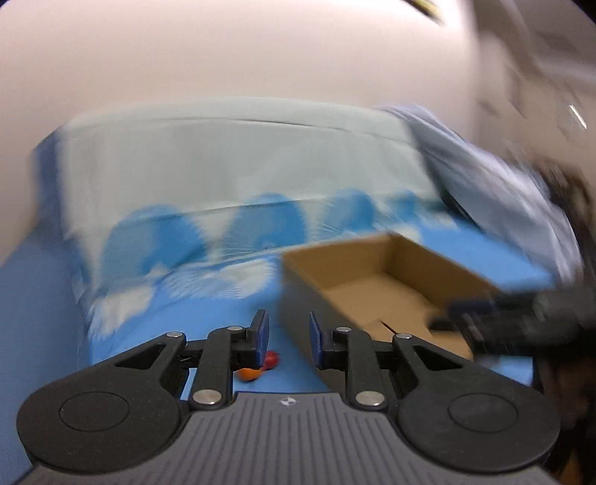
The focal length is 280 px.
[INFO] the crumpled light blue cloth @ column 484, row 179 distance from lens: 90.8 cm
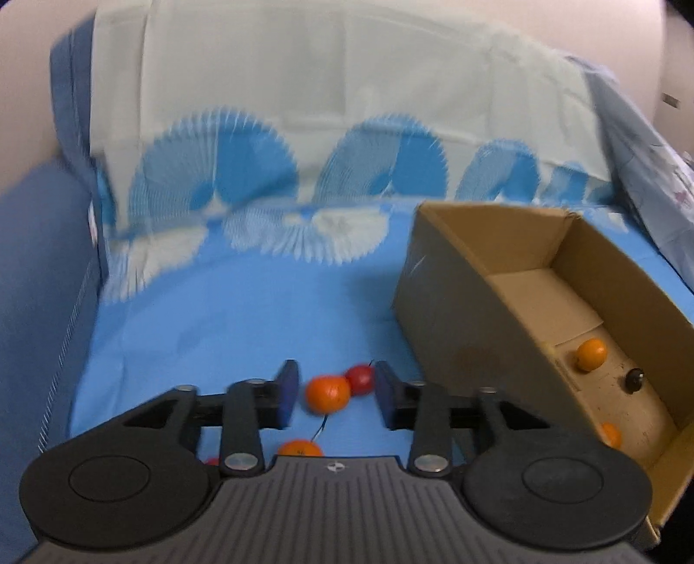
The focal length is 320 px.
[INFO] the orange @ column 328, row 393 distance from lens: 25.7 cm
